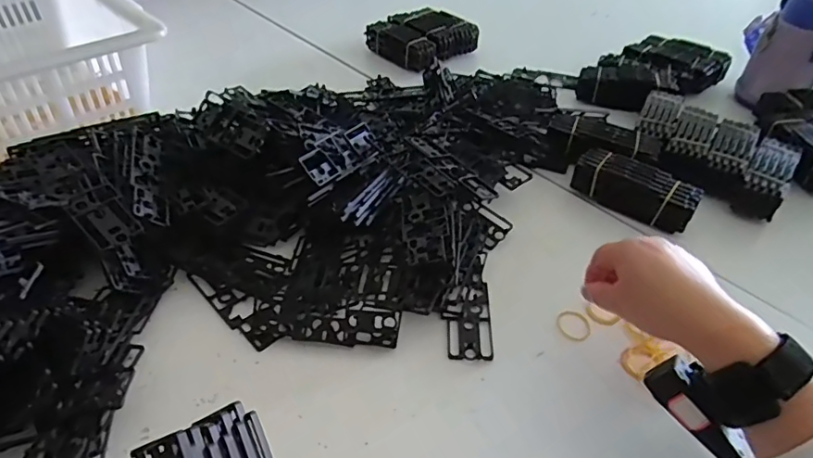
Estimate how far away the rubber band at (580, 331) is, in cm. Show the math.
Edge pixels: (556, 325), (590, 325)
Real span ≈ 3.0 cm
Apparent span = 590 - 556 = 34 px
Focal length ≈ 540 px
Distance = focal length × real span / apparent span = 540 × 3.0 / 34 = 47.6 cm
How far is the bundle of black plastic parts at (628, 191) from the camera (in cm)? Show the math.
Edge pixels: (575, 164), (694, 214)
Real span ≈ 14.1 cm
Apparent span = √((694 - 575)² + (214 - 164)²) = 129 px
Distance = focal length × real span / apparent span = 540 × 14.1 / 129 = 59.0 cm
